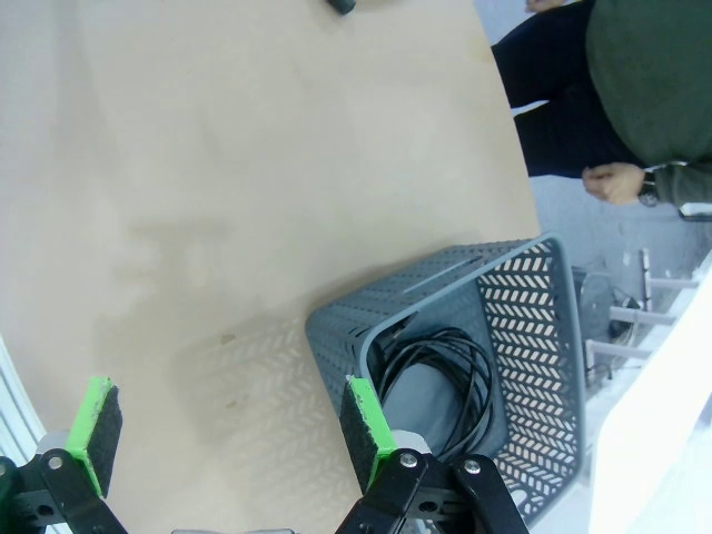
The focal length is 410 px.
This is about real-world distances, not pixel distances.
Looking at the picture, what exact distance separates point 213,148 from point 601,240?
1.845m

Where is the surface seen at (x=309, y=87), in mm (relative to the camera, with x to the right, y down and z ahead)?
(-36, -174, 339)

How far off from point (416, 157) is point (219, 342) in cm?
23.5

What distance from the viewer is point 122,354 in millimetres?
312

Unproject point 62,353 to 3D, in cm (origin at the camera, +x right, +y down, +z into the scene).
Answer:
(-24.8, 6.4, 28.6)

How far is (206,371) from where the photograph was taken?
33.6 cm

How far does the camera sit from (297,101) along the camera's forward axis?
33.9 cm

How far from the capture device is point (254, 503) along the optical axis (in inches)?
13.39

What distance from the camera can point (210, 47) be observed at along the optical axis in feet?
1.079

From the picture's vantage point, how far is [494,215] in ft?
1.120

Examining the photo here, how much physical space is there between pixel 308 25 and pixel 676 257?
240.0cm

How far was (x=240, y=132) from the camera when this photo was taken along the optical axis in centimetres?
33.8

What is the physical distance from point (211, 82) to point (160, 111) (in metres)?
0.056

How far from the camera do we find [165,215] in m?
0.325

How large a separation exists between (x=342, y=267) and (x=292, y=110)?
0.147 meters

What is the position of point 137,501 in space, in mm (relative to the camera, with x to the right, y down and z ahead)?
(-207, 216, 316)

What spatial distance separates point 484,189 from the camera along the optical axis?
1.120 ft

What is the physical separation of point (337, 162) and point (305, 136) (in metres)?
0.038
